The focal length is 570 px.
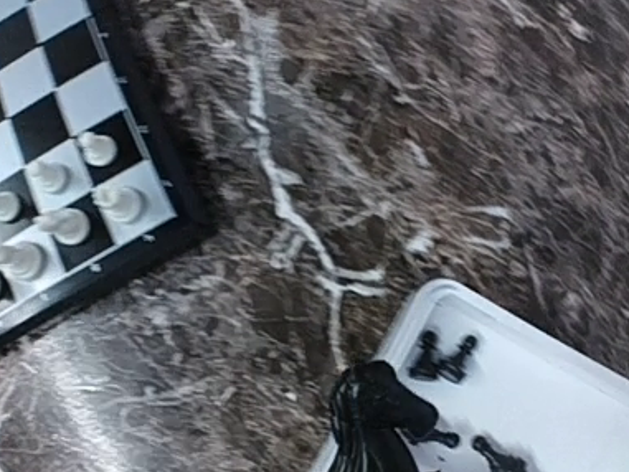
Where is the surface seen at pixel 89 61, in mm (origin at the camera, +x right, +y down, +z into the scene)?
(-123, -93, 281)

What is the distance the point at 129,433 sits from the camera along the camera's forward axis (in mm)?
270

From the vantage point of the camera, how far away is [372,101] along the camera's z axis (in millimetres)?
292

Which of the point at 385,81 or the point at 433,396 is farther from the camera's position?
the point at 385,81

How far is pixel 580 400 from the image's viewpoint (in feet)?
0.867

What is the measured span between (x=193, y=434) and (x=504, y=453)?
0.514ft

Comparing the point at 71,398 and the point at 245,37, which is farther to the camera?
the point at 245,37

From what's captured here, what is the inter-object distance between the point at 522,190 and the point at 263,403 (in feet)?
0.568

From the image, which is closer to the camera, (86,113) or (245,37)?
(86,113)

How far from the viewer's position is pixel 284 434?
0.269 m

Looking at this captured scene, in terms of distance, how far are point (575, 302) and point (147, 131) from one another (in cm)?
23.9

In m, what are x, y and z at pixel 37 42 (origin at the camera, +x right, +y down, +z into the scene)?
(-0.160, -0.108, 0.284)

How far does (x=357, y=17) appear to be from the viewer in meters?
0.300

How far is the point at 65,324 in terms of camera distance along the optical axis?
10.97 inches

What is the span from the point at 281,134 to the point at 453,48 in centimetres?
10.7

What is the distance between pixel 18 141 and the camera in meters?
0.275

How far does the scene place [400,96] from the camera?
292mm

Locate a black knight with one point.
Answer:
(380,439)
